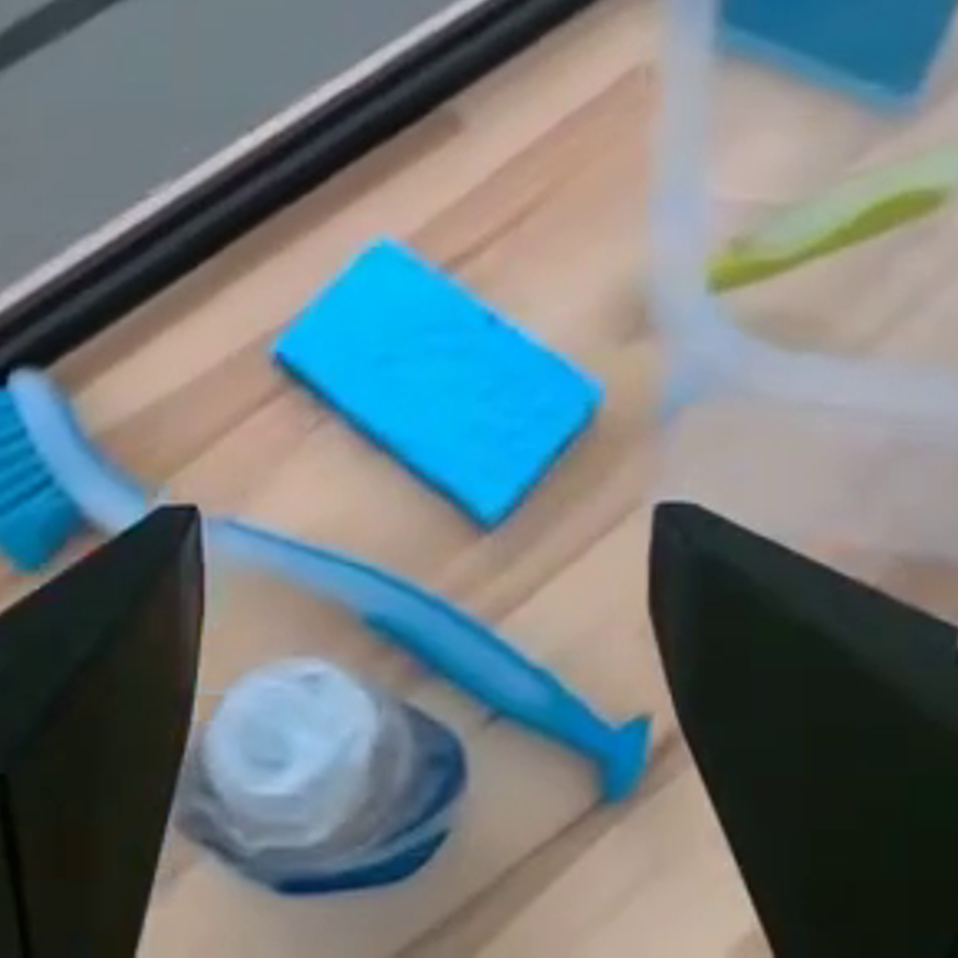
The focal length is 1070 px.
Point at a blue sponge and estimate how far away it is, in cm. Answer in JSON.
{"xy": [455, 393], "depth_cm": 37.7}
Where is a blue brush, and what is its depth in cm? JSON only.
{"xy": [18, 426], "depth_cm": 36.3}
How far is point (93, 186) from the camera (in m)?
1.479
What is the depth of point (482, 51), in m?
0.448
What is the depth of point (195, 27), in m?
1.597
